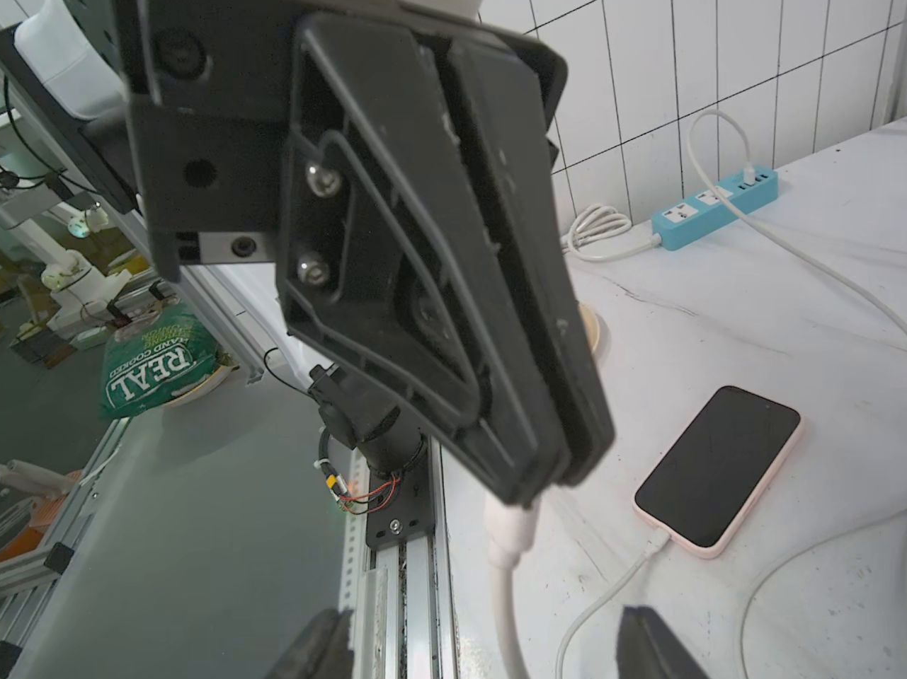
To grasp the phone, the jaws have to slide right.
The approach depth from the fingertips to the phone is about 24.2 centimeters.
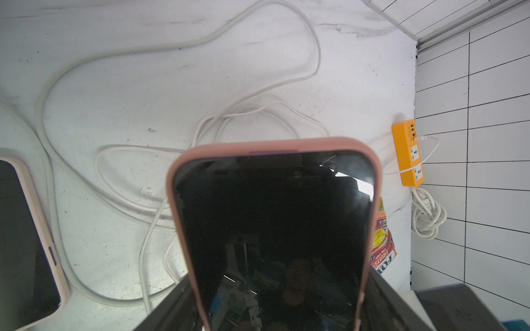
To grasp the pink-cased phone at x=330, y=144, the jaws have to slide right.
